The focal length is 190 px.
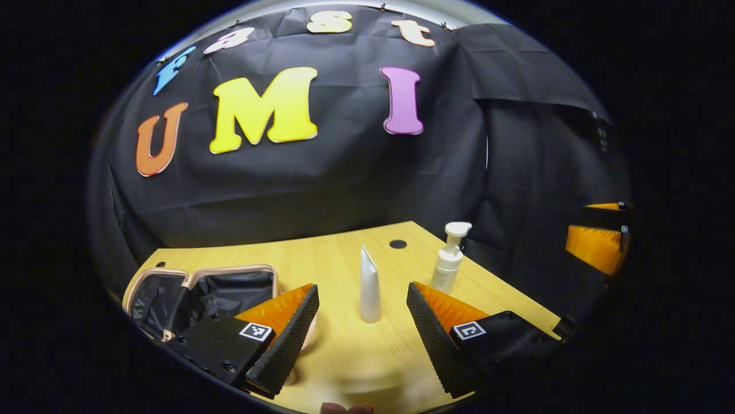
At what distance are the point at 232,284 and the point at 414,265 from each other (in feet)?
1.396

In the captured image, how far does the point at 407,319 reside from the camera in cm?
25.8

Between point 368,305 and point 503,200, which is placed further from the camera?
point 503,200

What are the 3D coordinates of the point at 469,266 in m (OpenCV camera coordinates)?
(0.257, 0.157, 0.384)

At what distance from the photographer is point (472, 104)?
21.66 inches

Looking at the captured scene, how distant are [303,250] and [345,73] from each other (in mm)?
646

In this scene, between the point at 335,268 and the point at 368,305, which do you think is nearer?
the point at 368,305

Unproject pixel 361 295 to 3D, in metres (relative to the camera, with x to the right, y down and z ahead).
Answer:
(-0.006, 0.139, 0.241)

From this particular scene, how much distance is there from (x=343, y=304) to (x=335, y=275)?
3.92 inches

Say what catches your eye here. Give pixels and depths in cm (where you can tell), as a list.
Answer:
- white pump bottle (449,259): 25.0 cm
- white tube (369,286): 22.4 cm
- suitcase (201,287)
- wooden table (344,253): 48.8 cm

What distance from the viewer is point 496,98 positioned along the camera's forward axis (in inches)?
18.42

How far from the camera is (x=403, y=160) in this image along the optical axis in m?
0.598

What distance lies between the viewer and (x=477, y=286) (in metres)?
0.311

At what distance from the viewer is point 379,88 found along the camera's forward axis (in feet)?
1.555

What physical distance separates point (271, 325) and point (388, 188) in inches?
23.09

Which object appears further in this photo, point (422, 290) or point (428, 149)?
point (428, 149)

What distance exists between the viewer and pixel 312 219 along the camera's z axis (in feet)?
1.869

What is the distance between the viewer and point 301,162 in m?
0.494
